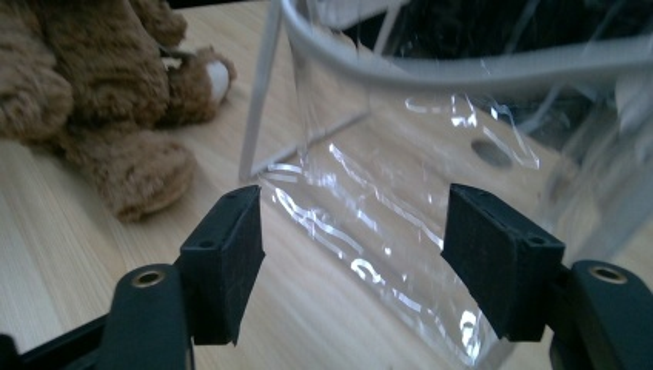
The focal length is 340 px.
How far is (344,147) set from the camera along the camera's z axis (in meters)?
0.375

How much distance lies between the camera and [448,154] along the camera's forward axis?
0.395m

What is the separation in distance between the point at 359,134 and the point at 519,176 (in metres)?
0.190

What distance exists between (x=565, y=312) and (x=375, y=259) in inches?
8.36

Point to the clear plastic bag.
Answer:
[430,154]

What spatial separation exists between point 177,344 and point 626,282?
0.257 feet

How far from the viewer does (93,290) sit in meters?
0.227

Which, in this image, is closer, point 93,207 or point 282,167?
point 93,207

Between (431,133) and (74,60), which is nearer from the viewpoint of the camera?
(74,60)

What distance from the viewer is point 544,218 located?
1.120 ft

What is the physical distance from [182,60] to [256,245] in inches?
12.99

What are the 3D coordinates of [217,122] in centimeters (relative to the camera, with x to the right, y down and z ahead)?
(-12.0, -6.9, 37.1)

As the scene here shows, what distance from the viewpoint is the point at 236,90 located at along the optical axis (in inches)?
16.55

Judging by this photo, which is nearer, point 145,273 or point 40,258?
point 145,273

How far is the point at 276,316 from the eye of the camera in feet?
0.758

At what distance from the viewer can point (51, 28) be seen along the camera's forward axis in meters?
0.254

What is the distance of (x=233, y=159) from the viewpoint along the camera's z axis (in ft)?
1.098

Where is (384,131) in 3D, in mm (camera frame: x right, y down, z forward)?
(71, -64, 407)
